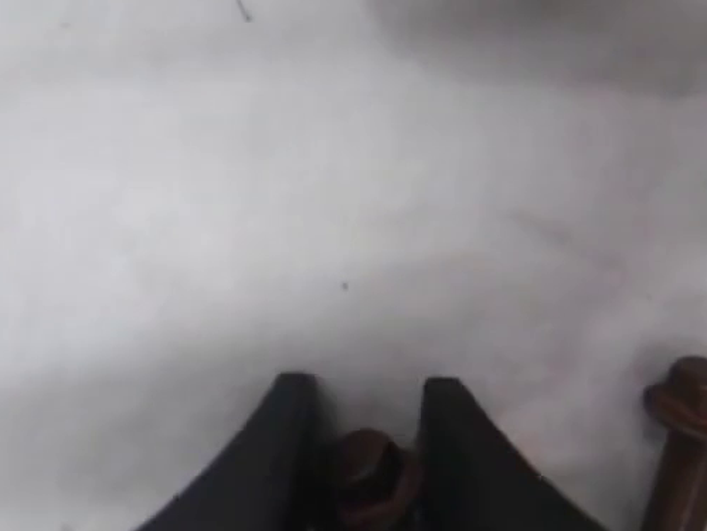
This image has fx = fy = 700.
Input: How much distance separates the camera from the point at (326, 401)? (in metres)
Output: 0.120
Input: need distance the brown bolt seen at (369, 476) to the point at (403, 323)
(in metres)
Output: 0.025
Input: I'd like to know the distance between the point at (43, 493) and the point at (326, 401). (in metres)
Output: 0.050
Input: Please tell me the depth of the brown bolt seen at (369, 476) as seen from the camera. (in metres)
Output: 0.111
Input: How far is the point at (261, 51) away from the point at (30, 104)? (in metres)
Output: 0.036
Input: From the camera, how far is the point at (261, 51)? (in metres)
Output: 0.108
